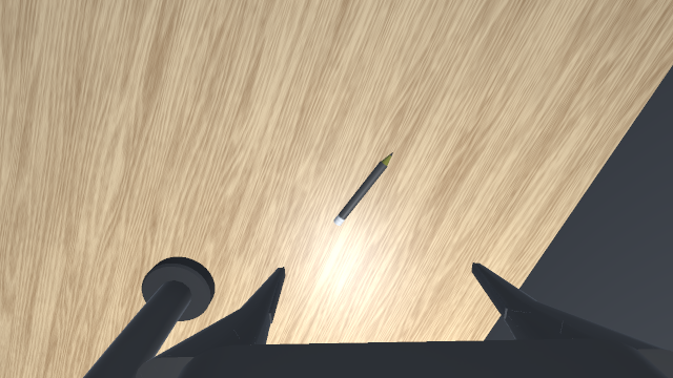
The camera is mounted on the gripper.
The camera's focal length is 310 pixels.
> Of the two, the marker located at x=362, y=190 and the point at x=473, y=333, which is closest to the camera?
the marker located at x=362, y=190
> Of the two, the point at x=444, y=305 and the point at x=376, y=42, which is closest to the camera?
the point at x=376, y=42
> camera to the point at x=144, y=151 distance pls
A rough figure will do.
approx. 37 centimeters
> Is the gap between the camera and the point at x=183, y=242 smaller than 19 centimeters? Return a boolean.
false
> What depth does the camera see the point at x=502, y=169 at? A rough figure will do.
approx. 38 centimeters
